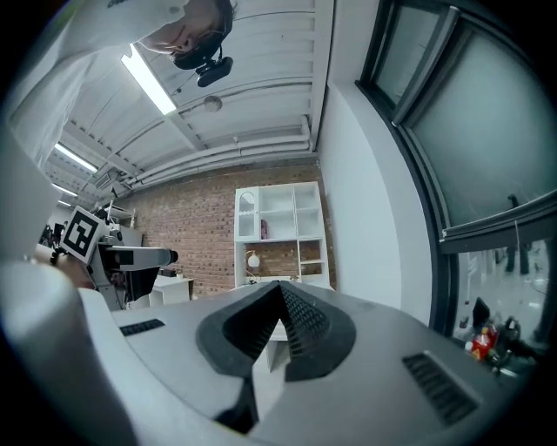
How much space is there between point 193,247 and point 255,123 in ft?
7.048

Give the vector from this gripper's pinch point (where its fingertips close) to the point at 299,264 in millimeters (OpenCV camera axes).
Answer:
(218, 415, 1246)

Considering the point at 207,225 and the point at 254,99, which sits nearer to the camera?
the point at 254,99

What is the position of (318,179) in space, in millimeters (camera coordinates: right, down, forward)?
(583, -622, 1879)

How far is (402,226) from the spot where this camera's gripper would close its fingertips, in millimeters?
753

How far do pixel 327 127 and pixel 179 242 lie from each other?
2.759m

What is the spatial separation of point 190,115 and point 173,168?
40.25 inches

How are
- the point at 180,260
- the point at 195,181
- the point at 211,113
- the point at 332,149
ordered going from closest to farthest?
1. the point at 332,149
2. the point at 211,113
3. the point at 180,260
4. the point at 195,181

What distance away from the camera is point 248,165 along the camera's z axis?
2064 mm

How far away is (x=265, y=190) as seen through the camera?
1.647 metres

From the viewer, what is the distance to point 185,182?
214.9 cm

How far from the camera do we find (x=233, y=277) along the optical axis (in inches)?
66.86

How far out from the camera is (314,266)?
162.9 centimetres

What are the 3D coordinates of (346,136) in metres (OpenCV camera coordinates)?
(0.551, -0.695, 0.909)

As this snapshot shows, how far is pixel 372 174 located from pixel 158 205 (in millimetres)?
3385

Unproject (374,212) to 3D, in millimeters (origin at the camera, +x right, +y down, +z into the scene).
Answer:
(580, -46, 705)

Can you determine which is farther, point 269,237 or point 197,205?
point 197,205

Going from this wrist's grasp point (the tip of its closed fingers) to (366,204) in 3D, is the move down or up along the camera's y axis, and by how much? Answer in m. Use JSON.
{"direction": "up", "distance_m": 0.163}

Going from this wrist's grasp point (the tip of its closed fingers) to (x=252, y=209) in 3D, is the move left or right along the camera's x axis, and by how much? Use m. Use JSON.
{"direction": "left", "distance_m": 0.321}

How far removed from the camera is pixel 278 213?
63.22 inches

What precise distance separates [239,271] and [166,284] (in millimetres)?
996

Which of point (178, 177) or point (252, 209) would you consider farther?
point (178, 177)

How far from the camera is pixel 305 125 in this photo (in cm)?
157.5

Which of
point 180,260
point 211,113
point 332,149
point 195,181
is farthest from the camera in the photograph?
point 195,181

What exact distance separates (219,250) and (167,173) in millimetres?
1790

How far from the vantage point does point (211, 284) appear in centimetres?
170.2

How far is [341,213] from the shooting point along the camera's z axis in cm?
128.3
